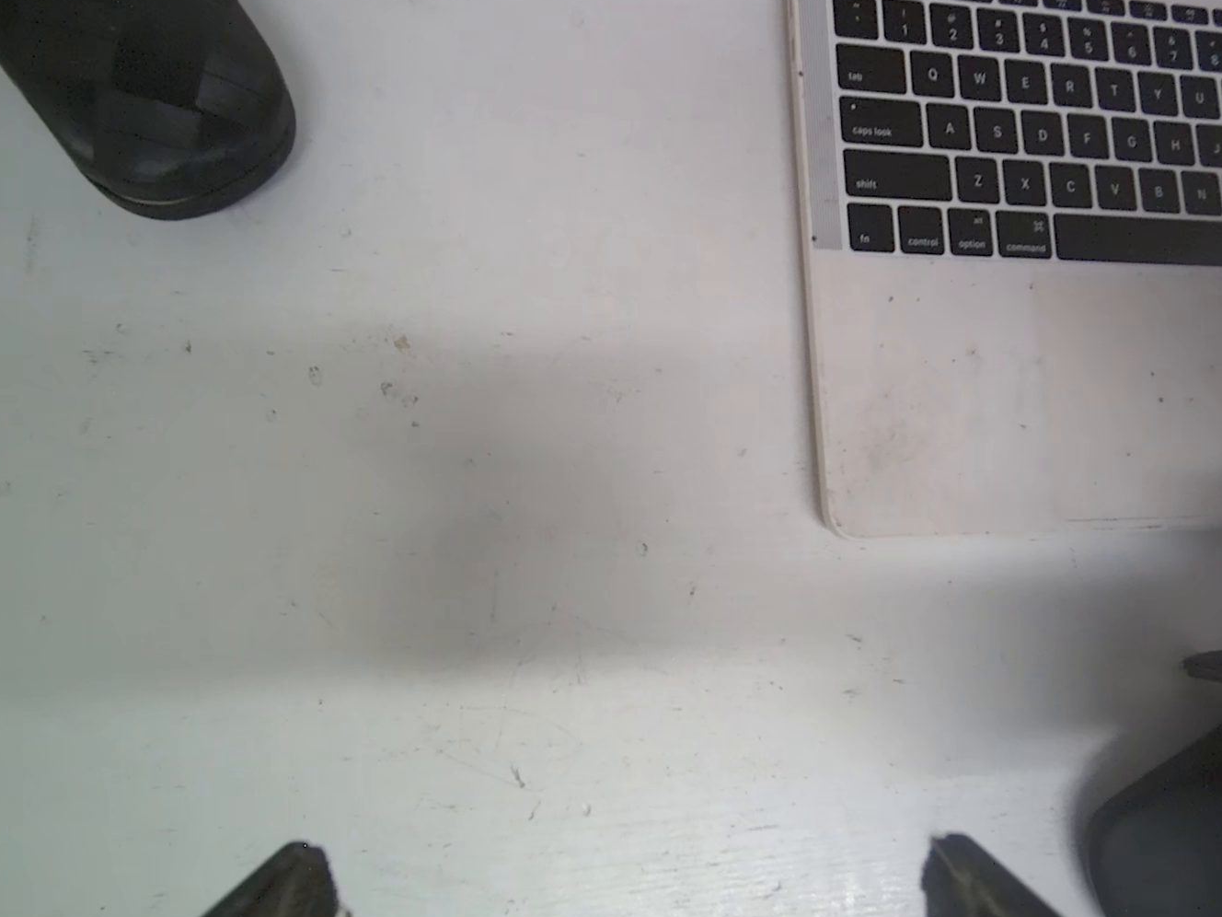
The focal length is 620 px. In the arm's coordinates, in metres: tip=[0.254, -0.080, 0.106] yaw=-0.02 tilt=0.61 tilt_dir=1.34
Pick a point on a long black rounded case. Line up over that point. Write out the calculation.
Long black rounded case: at (140, 87)
Spot straight below the gripper: (585, 733)
Error right in the image: about -0.119 m
Error up in the image: about 0.161 m
Image right, in the arm's axes = (cos(yaw), sin(yaw)) = (cos(-0.02), sin(-0.02)) = (1.000, -0.020)
Image up, in the arm's axes = (-sin(yaw), cos(yaw)) = (0.020, 1.000)
Move = error right * image right + error up * image up = -0.119 * (1.000, -0.020) + 0.161 * (0.020, 1.000) = (-0.116, 0.163) m
Goal = tip + move = (0.254, -0.080) + (-0.116, 0.163) = (0.138, 0.083) m
Distance to move = sqrt((-0.116)^2 + 0.163^2) = 0.200 m
Lined up to begin with (within 0.02 m)? 0.200 >= 0.02, so no
